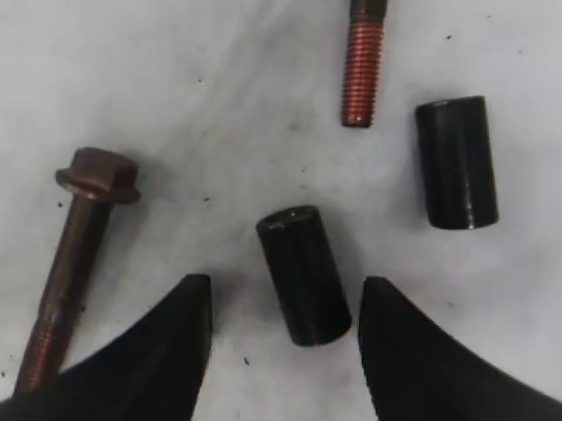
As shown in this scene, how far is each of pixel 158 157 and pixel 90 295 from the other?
43 millimetres

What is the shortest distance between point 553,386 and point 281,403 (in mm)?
86

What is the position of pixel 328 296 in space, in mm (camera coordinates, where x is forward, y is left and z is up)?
(115, -12, -28)

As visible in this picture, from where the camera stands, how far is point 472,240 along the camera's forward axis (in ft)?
0.428

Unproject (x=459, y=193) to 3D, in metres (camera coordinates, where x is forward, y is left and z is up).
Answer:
(0.115, -0.047, 0.000)

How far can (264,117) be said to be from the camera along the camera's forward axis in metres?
0.121

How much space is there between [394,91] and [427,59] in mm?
13

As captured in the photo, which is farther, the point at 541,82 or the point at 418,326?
the point at 541,82

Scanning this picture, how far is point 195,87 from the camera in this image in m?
0.119

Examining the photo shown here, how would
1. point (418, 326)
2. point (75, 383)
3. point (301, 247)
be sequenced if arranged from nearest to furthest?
point (75, 383), point (418, 326), point (301, 247)

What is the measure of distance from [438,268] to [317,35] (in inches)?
3.02

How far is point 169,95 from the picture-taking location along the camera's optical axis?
0.118 meters

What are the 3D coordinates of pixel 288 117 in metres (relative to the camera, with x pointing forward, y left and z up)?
(0.122, -0.002, 0.021)

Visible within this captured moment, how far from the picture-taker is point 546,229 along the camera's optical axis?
0.132 metres

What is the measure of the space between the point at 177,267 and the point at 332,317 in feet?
0.149

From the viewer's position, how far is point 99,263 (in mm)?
122

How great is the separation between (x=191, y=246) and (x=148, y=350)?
47mm

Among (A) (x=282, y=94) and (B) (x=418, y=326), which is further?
(A) (x=282, y=94)

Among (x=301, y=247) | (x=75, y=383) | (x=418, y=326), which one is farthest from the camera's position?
(x=301, y=247)

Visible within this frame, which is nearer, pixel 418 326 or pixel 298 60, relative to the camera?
pixel 418 326

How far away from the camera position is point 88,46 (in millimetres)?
115

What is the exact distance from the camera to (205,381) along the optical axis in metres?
0.128

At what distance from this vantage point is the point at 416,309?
0.318ft
